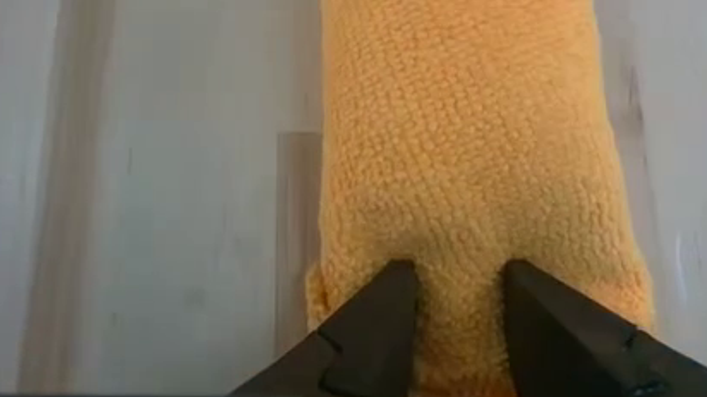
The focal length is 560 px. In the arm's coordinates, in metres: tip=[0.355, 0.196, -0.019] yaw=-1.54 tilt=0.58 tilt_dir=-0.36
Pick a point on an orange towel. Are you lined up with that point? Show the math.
Orange towel: at (474, 167)
Going straight down, the gripper lands at: (455, 280)
Gap right in the image ≈ 0.001 m
Gap up in the image ≈ 0.020 m
Image right, in the arm's axes = (cos(yaw), sin(yaw)) = (cos(-1.54), sin(-1.54)) = (0.031, -1.000)
Image up, in the arm's axes = (-sin(yaw), cos(yaw)) = (1.000, 0.031)
Move = gap right · image right + gap up · image up = 0.001 · (0.031, -1.000) + 0.020 · (1.000, 0.031) = (0.020, 0.000) m
Target = tip + move = (0.355, 0.196) + (0.020, 0.000) = (0.375, 0.196) m
Length of the move = √(0.020² + 0.000²) = 0.02000 m
Lined up (within 0.02 m)? 0.02000 ≥ 0.02, so no
